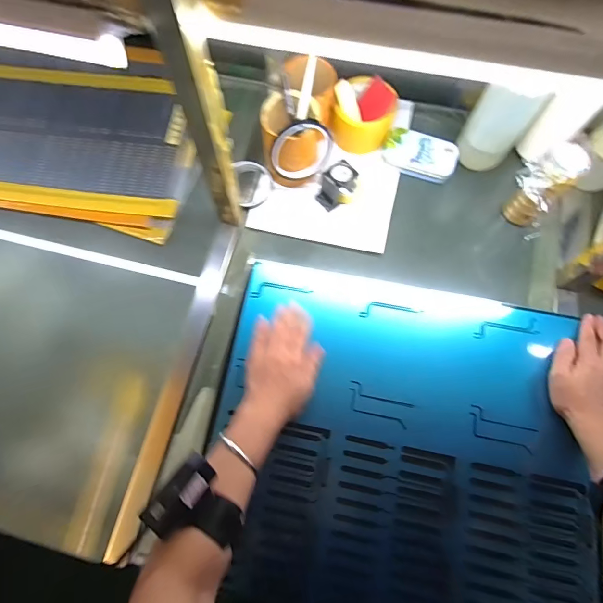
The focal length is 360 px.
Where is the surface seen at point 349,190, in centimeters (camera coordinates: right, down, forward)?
(7.4, -17.3, 59.3)

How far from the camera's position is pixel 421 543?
1.385 feet

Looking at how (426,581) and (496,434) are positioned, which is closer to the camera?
(426,581)

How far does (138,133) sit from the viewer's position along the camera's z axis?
63.5cm

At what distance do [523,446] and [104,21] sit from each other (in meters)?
0.63

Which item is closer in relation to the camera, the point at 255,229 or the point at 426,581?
the point at 426,581

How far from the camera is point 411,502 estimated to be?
0.44 meters

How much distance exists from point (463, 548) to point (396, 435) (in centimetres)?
15.0

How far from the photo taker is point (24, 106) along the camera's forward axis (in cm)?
65.6

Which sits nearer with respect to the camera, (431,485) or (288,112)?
(431,485)

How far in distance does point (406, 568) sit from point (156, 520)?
0.31m

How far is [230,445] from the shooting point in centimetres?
38.0

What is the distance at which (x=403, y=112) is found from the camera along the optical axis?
655 millimetres

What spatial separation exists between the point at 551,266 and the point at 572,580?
1.351ft

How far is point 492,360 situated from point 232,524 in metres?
0.40

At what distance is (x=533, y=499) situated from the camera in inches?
17.31

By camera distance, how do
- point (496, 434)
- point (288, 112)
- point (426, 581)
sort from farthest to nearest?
point (288, 112) → point (496, 434) → point (426, 581)

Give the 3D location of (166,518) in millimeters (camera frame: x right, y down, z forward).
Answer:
(-119, 190, 293)

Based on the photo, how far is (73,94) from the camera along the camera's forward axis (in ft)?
2.20

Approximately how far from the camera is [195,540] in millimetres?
293

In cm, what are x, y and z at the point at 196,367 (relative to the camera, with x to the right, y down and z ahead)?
(-15.0, 9.5, 49.9)

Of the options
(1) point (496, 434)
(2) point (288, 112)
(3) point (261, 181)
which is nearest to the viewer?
(1) point (496, 434)

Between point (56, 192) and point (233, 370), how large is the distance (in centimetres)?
41.8
